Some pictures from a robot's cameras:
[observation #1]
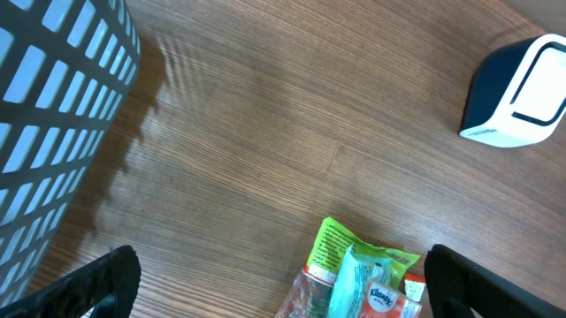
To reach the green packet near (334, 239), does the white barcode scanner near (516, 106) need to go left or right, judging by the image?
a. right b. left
b
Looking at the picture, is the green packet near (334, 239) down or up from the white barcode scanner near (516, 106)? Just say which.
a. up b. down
b
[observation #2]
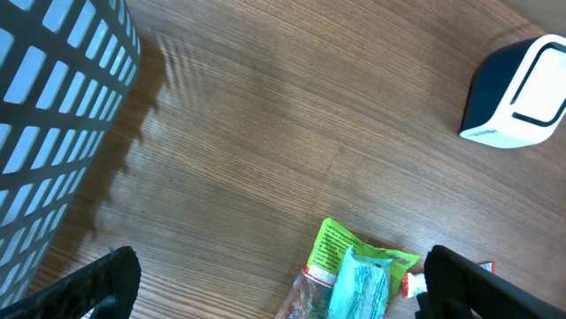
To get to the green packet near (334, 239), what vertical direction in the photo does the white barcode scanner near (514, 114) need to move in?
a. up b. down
b
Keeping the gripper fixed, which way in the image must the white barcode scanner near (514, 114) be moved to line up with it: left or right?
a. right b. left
b
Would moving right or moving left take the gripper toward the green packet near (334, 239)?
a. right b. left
a
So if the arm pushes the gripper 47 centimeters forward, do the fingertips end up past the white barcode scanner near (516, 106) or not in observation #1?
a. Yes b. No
a
